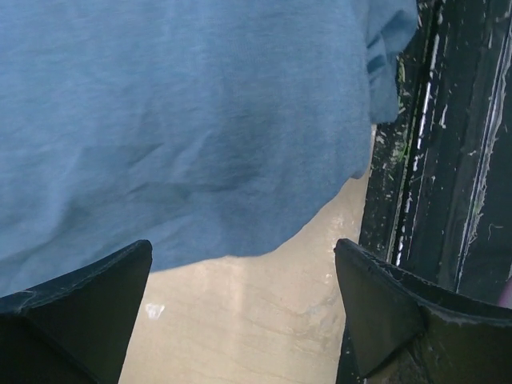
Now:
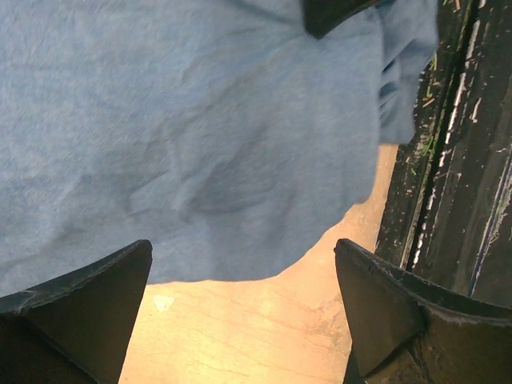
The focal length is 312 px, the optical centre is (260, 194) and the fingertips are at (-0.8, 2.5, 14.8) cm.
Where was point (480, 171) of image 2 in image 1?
[453, 174]
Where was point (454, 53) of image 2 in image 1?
[419, 65]
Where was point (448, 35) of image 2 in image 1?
[413, 50]
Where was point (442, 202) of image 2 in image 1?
[418, 205]
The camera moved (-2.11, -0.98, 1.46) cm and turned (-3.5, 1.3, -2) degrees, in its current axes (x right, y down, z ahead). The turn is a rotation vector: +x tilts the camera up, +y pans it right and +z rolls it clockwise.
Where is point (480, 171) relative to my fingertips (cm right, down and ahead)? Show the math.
Same point in image 1: (453, 174)
Lens distortion: small
Corrected for the turn = (453, 174) rotated by (3.5, -1.3, 2) degrees = (445, 162)
Disparity in x = 445 - 480 = -35 px
Pixels from centre = 445 - 260 = 185 px
Depth = (focal length × move right - pixels from centre × move ahead) / disparity = (312 × (-2.11) - 185 × 1.46) / (-35) = (-658.32 - 270.1) / (-35) = -928.42 / (-35) = 26.5 cm
Right of the camera ≈ 19.0 cm
Down from the camera ≈ -2.0 cm
From the fingertips = (right, down, depth) - fingertips = (19.0, -2.0, 26.5) - (-0.8, 2.5, 14.8) = (19.8, -4.5, 11.7) cm
Between the fingers? no
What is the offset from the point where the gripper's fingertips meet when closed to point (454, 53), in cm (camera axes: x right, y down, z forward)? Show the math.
Same point in image 1: (419, 65)
Lens distortion: small
Corrected for the turn = (419, 65) rotated by (3.5, -1.3, 2) degrees = (419, 49)
Disparity in x = 419 - 454 = -35 px
Pixels from centre = 419 - 260 = 159 px
Depth = (focal length × move right - pixels from centre × move ahead) / disparity = (312 × (-2.11) - 159 × 1.46) / (-35) = (-658.32 - 232.14) / (-35) = -890.46 / (-35) = 25.4 cm
Right of the camera ≈ 16.0 cm
Down from the camera ≈ -11.7 cm
From the fingertips = (right, down, depth) - fingertips = (16.0, -11.7, 25.4) - (-0.8, 2.5, 14.8) = (16.8, -14.2, 10.6) cm
Between the fingers? no
